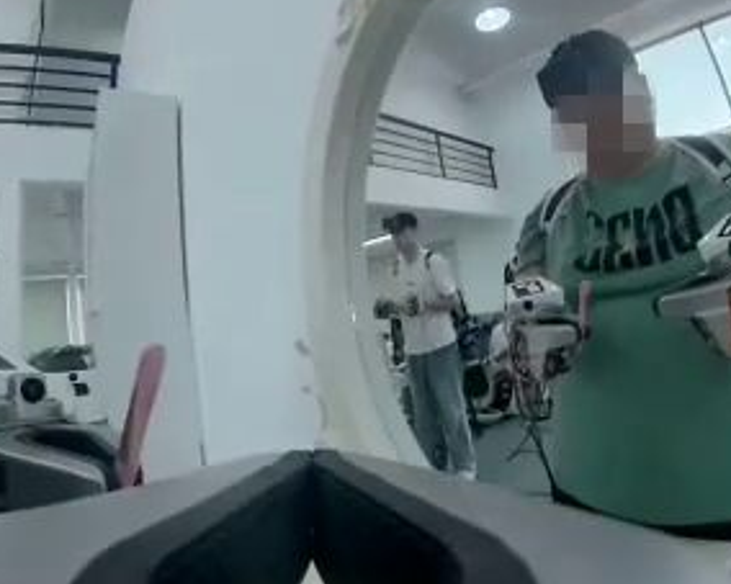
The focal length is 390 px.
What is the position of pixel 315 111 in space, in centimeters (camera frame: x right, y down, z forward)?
(-5.5, -20.9, 41.8)

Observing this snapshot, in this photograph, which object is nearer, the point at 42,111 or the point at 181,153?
the point at 181,153

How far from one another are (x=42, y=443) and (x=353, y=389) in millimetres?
303

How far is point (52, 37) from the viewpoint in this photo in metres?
2.524

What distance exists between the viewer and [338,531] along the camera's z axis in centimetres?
9.8

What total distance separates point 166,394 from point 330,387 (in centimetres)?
75.7

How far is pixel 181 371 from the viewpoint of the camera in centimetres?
100.5

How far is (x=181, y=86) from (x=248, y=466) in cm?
125.9

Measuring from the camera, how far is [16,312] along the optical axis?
2.100m

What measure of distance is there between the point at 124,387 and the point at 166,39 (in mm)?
1282

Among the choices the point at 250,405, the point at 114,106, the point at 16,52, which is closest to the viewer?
the point at 250,405

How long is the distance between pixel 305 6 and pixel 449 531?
59.1cm

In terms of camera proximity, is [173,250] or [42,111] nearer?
[173,250]

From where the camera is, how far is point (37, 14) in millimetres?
2374

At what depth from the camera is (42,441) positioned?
18.4 centimetres

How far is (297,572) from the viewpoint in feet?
0.329

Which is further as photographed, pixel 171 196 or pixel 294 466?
pixel 171 196

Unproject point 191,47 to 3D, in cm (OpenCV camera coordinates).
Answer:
(-49.0, -70.5, 92.1)

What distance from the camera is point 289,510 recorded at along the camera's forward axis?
98 millimetres

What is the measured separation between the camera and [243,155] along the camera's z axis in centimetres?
66.0

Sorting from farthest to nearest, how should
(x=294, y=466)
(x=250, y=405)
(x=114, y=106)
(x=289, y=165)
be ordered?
(x=114, y=106)
(x=250, y=405)
(x=289, y=165)
(x=294, y=466)

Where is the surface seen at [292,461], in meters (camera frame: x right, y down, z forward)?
(-0.020, 0.049, 0.107)

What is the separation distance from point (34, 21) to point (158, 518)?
180.77 inches
